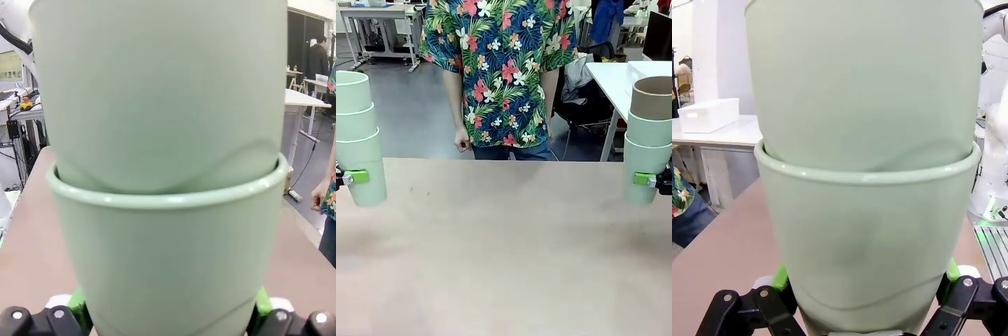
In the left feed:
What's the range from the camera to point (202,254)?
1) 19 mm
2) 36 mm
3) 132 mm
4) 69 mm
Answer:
4) 69 mm
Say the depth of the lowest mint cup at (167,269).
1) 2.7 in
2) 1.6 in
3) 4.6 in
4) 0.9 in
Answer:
1) 2.7 in
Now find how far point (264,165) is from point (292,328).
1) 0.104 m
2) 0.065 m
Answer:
2) 0.065 m
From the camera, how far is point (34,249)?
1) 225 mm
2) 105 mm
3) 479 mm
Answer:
3) 479 mm
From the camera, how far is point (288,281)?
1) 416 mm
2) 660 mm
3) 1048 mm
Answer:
1) 416 mm
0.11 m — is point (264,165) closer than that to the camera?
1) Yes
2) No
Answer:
1) Yes
